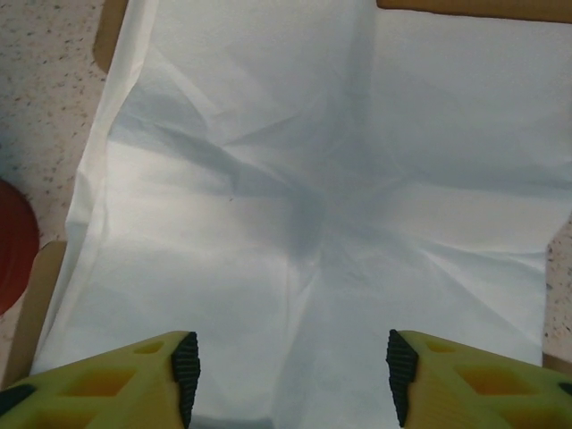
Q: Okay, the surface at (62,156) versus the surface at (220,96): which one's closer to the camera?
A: surface at (220,96)
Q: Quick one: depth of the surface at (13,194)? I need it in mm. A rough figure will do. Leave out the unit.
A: 199
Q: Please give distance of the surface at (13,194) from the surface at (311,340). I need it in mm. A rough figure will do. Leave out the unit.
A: 188
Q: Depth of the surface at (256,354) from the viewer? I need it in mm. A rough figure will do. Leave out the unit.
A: 141
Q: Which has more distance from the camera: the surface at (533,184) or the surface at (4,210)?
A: surface at (4,210)
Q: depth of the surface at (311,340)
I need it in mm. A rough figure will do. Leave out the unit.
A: 139
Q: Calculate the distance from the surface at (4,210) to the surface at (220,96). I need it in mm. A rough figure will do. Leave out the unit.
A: 134
